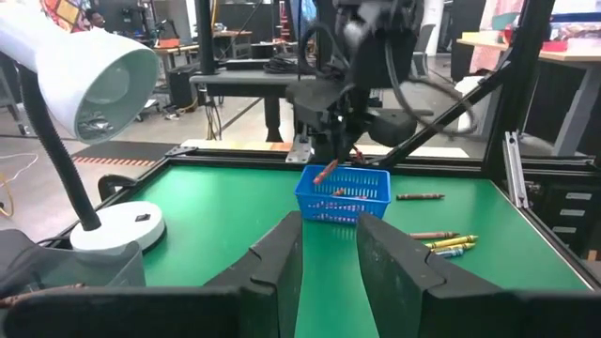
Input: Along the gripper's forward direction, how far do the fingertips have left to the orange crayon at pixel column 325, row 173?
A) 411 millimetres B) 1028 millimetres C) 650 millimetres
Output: A
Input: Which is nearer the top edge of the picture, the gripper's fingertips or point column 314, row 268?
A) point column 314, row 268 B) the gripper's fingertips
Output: B
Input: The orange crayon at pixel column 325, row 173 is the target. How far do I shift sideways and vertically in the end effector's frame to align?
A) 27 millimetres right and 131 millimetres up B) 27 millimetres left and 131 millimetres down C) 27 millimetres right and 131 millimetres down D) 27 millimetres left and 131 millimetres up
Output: C
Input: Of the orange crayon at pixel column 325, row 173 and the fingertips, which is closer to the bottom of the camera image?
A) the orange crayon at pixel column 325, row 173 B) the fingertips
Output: B
